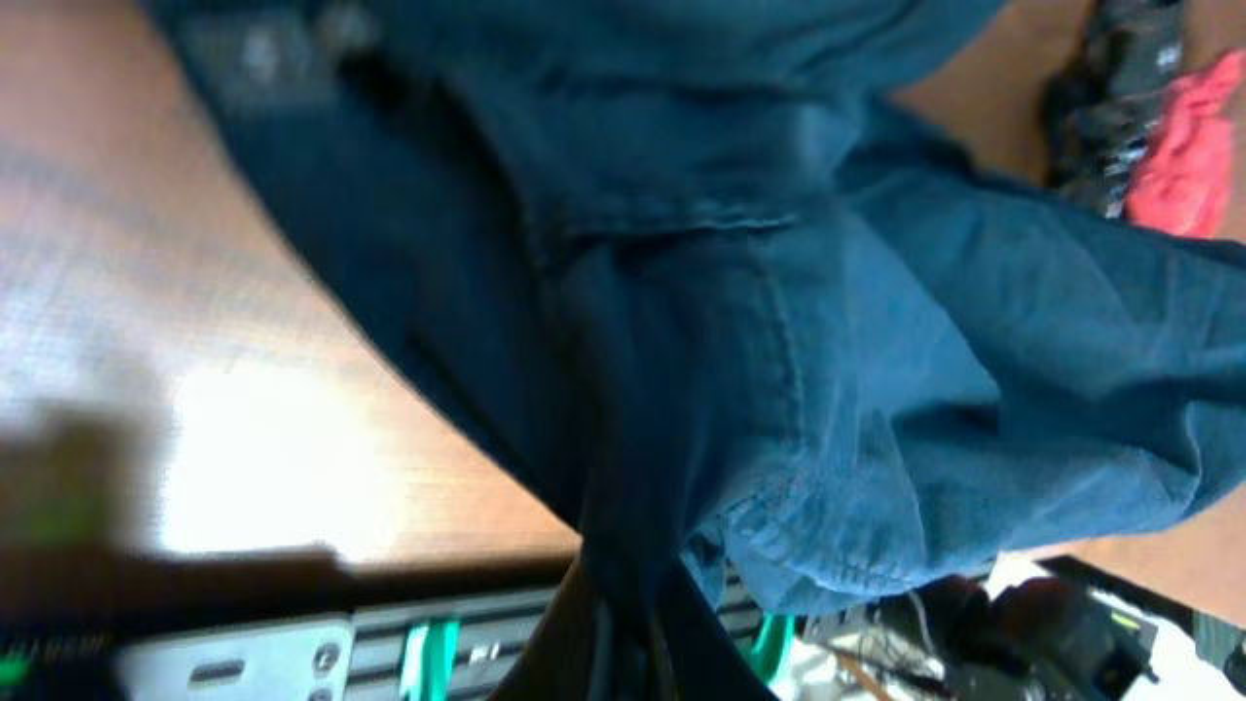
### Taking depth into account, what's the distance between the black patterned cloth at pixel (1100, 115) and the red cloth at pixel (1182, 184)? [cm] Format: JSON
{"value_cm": 12.1}

